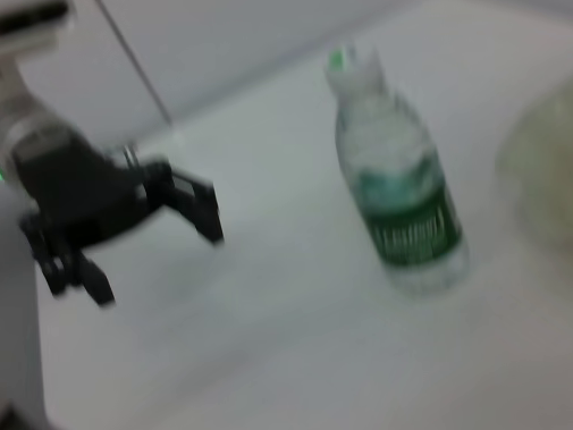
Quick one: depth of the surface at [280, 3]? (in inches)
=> approximately 33.8 in
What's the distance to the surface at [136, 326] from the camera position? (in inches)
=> approximately 22.1 in
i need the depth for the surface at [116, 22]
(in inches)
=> approximately 31.7 in
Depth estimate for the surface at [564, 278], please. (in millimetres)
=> approximately 432 mm
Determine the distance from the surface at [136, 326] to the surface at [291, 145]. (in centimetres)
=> approximately 25.3 cm
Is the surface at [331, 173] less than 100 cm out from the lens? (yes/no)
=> yes
